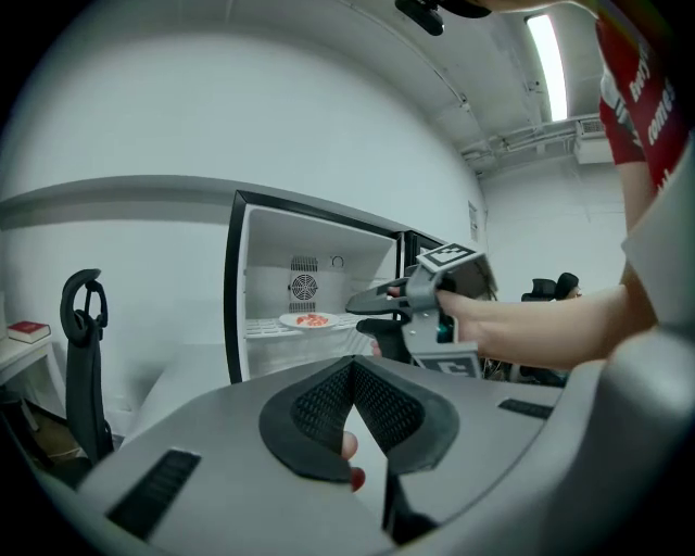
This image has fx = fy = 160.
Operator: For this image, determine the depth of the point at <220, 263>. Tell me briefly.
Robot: About 64.2 cm from the camera.
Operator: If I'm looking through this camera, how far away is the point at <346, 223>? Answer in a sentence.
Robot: It's about 35.9 cm away.
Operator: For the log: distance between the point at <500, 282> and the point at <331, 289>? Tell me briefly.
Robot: Somewhere around 306.0 cm.
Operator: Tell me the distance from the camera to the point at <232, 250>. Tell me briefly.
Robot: Roughly 23.3 cm from the viewpoint.
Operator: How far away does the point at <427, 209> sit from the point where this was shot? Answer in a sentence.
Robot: That's 126.4 cm.
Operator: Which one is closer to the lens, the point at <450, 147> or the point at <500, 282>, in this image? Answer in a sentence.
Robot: The point at <450, 147> is nearer.
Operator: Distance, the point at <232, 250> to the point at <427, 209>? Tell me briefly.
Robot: 144.1 cm or so.
